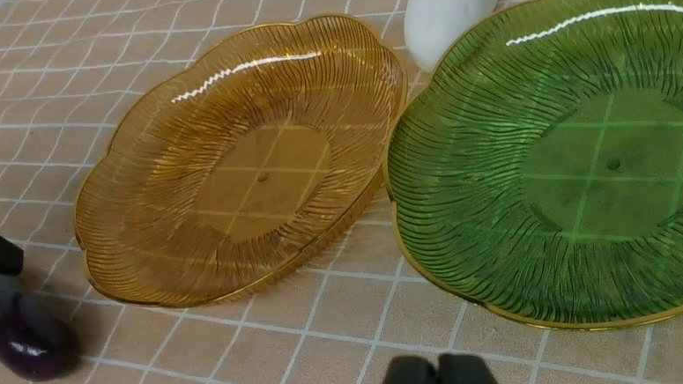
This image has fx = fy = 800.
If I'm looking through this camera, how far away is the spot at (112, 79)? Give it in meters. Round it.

0.80 m or so.

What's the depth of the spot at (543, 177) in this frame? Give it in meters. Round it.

The depth is 0.45 m.

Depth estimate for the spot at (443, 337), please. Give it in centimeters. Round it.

It's 43 cm away.

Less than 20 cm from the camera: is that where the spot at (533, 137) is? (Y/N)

N

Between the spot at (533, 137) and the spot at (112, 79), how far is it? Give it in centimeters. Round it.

48 cm or so.

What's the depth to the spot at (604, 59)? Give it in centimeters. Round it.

Looks like 48 cm.

